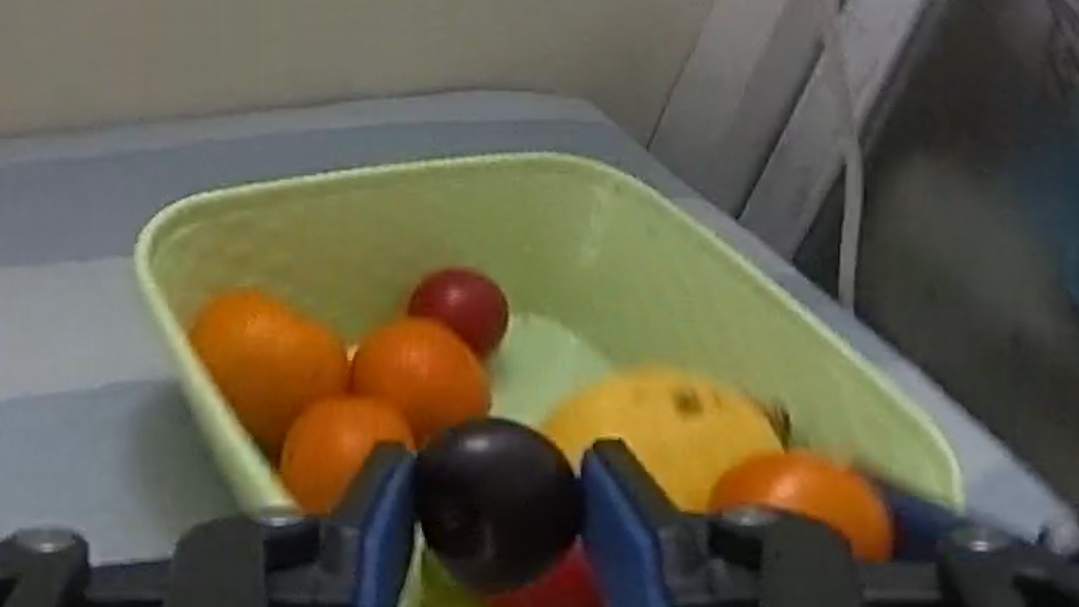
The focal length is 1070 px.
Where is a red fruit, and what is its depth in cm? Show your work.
Location: (468, 298)
Opposite edges: (423, 281), (505, 330)
Span in the image = sqrt((505 - 423)^2 + (330 - 281)^2) = 96 px
Actual span: about 2.7 cm
Depth = focal length * actual span / span in the image = 1070 * 2.7 / 96 = 30.1 cm
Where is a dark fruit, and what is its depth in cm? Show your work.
Location: (499, 497)
Opposite edges: (454, 426), (536, 577)
Span in the image = sqrt((536 - 454)^2 + (577 - 426)^2) = 172 px
Actual span: about 2.3 cm
Depth = focal length * actual span / span in the image = 1070 * 2.3 / 172 = 14.3 cm
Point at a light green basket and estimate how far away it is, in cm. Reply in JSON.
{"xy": [586, 247], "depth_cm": 34.2}
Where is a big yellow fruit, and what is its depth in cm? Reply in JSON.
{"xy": [689, 426], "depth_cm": 22.9}
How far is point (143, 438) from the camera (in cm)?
25.8
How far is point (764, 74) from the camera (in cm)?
55.0
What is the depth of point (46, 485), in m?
0.23
